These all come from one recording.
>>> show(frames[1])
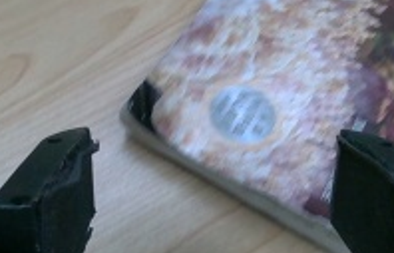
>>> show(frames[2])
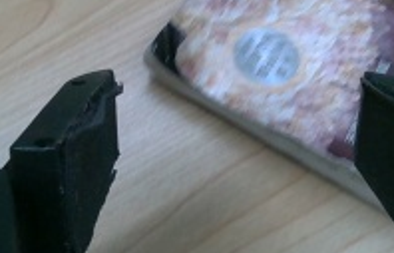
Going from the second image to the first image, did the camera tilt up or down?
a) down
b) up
b
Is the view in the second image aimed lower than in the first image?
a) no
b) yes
b
